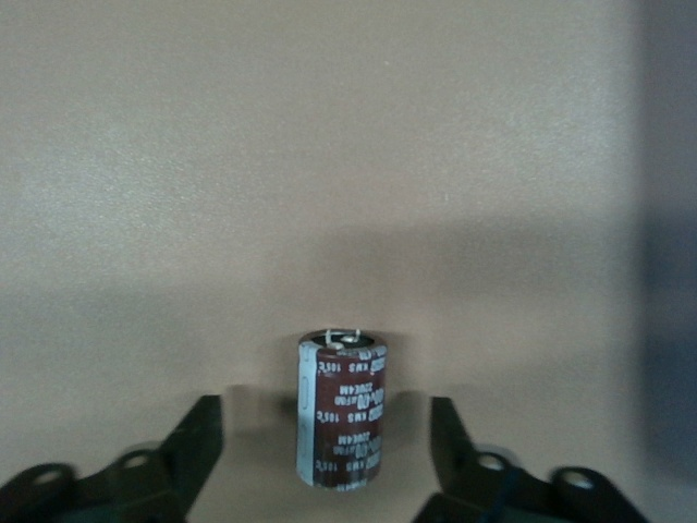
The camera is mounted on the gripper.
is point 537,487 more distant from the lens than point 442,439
no
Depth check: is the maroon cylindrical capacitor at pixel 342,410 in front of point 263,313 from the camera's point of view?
yes
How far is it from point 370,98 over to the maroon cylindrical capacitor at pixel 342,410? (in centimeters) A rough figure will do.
11
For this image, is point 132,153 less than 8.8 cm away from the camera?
no
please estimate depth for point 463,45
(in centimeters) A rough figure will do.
15
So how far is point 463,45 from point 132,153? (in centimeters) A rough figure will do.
12
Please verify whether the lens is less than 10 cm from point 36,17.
no
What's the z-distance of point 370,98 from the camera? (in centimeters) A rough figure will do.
15
